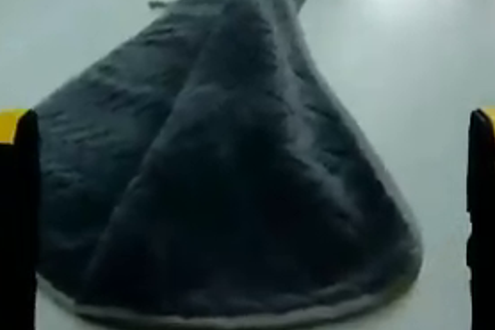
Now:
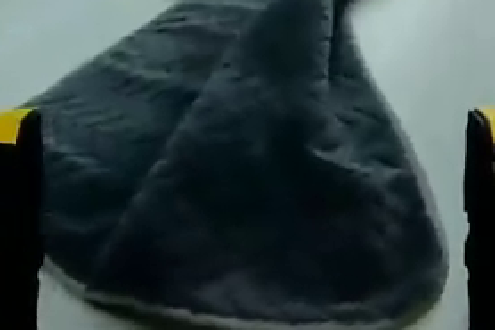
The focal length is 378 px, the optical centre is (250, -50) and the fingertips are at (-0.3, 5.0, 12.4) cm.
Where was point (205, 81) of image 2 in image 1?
[179, 90]
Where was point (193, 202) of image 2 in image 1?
[168, 211]
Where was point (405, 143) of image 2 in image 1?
[358, 136]
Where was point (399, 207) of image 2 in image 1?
[359, 194]
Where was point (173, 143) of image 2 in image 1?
[154, 157]
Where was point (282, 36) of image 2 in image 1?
[251, 41]
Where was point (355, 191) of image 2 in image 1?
[316, 185]
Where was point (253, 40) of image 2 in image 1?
[222, 46]
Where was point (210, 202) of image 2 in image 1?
[189, 213]
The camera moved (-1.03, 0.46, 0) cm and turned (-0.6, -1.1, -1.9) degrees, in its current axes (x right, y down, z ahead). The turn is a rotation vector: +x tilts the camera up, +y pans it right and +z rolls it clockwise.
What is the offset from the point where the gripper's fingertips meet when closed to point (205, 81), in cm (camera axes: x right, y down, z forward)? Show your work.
Match in image 1: (179, 90)
Lens distortion: too large to triangulate
Depth ≈ 27.7 cm
Right of the camera ≈ -3.5 cm
Down from the camera ≈ 10.1 cm
Offset = (right, down, depth) - fingertips = (-3.5, 10.1, 27.7) - (-0.3, 5.0, 12.4) = (-3.2, 5.1, 15.3) cm
Between the fingers? no
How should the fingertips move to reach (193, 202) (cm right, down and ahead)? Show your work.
Match in image 1: (168, 211)
Lens distortion: too large to triangulate
Depth ≈ 15.8 cm
Right of the camera ≈ -2.9 cm
Down from the camera ≈ 12.7 cm
Offset = (right, down, depth) - fingertips = (-2.9, 12.7, 15.8) - (-0.3, 5.0, 12.4) = (-2.6, 7.7, 3.4) cm
Between the fingers? no
